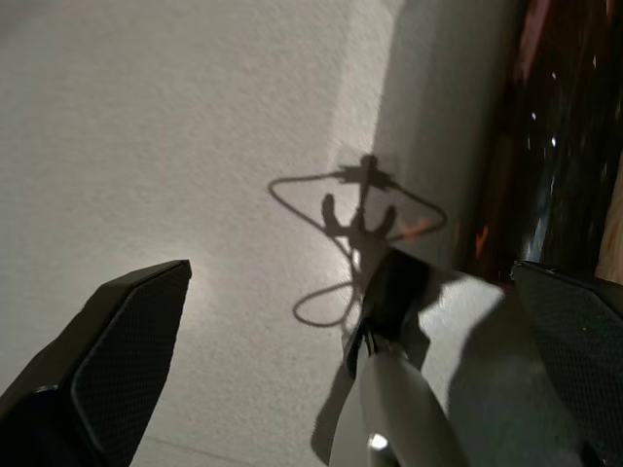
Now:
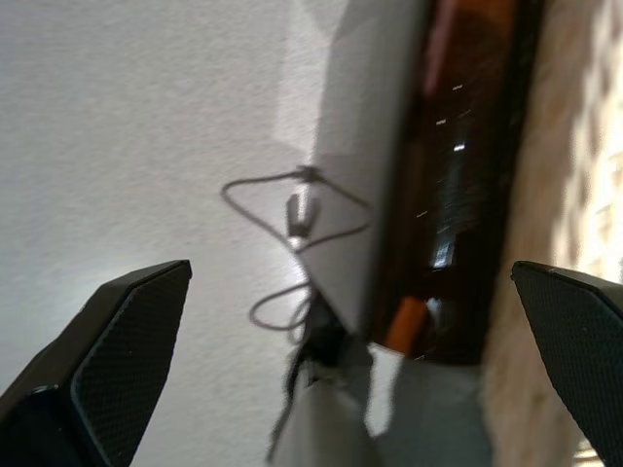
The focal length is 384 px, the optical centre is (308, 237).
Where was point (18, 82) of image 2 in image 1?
[100, 69]
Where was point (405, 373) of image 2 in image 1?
[467, 356]
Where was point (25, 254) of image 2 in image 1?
[103, 228]
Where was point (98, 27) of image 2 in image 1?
[172, 14]
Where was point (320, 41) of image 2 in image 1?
[384, 17]
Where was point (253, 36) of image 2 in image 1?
[317, 15]
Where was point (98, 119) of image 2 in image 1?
[170, 101]
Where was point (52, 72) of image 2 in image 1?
[129, 59]
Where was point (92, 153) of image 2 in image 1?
[164, 133]
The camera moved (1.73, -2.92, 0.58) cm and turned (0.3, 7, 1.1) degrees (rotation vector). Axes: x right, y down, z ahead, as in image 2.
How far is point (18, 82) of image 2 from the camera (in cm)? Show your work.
Match in image 1: (100, 69)
Lens distortion: small
With the camera's turn undone = (100, 69) rotated by (-0.3, -7, -1.1) degrees = (32, 63)
Shift in y = 63 - 82 = -19 px
Pixels from centre = 63 - 237 = -174 px
Depth = (focal length × move down - pixels from centre × move ahead) / shift = (384 × (-2.92) - (-174) × 0.58) / (-19) = (-1121.28 - (-100.92)) / (-19) = -1020.36 / (-19) = 53.7 cm
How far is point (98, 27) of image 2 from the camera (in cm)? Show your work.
Match in image 1: (172, 14)
Lens distortion: small
With the camera's turn undone = (172, 14) rotated by (-0.3, -7, -1.1) degrees = (112, 8)
Shift in y = 8 - 27 = -19 px
Pixels from centre = 8 - 237 = -229 px
Depth = (focal length × move down - pixels from centre × move ahead) / shift = (384 × (-2.92) - (-229) × 0.58) / (-19) = (-1121.28 - (-132.82)) / (-19) = -988.46 / (-19) = 52.0 cm
